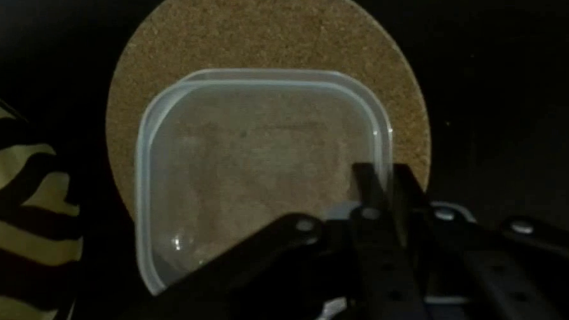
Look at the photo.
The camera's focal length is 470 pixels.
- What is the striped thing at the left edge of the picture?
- Something like a striped cloth
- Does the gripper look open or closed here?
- Nearly closed, with a narrow gap
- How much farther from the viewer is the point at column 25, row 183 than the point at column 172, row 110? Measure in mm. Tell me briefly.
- The gap is 37 mm.
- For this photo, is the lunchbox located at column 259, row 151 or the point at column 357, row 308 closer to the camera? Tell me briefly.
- Should be the point at column 357, row 308.
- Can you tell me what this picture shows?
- A robot gripper is over a clear plastic container resting on a round cork mat on a dark surface, with something striped at the left edge.
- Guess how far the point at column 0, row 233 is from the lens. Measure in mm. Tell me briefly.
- 183 mm.
